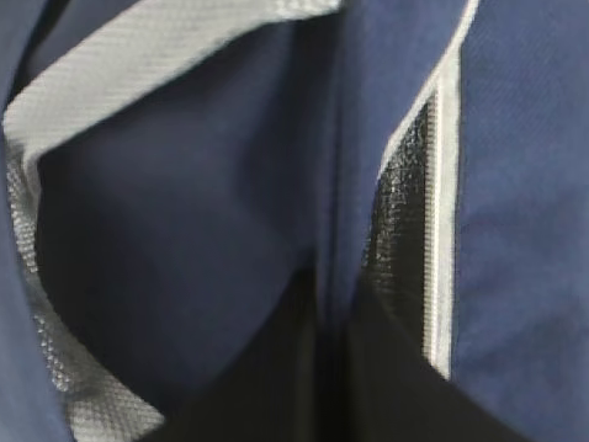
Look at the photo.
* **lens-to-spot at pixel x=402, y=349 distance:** 8.9 cm
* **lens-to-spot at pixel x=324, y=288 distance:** 10.7 cm
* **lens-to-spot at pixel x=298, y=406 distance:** 7.3 cm
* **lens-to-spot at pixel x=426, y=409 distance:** 7.3 cm
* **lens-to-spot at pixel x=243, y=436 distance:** 6.5 cm
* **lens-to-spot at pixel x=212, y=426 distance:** 6.8 cm
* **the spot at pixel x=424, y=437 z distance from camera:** 6.6 cm
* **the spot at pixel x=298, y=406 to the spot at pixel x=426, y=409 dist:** 1.5 cm
